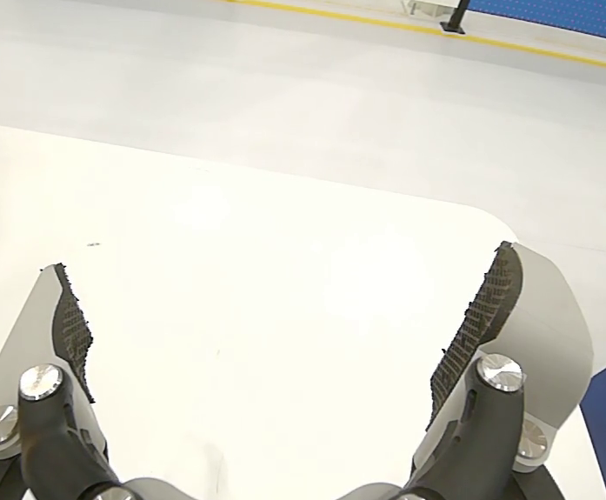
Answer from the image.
**Question:** distance from camera to the surface at 34,16?
**Answer:** 6.4 ft

**Question:** Give me the depth of the surface at 183,135.
**Answer:** 4.8 ft

**Question:** Compute the depth of the surface at 254,410 in camera coordinates.
**Answer:** 1.0 ft

**Question:** Which is closer to the camera if you compare the surface at 495,23 and the surface at 166,359?
**Answer:** the surface at 166,359

**Question:** Estimate how far from the lens the surface at 328,5 is.
**Answer:** 8.3 ft

**Question:** Looking at this photo, what's the depth of the surface at 378,474?
**Answer:** 1.0 ft

**Question:** What distance separates the surface at 166,359 from the surface at 495,23?
**Answer:** 10.0 ft

**Question:** How far is it from the surface at 183,135 over to the surface at 328,5?
**Answer:** 5.4 ft

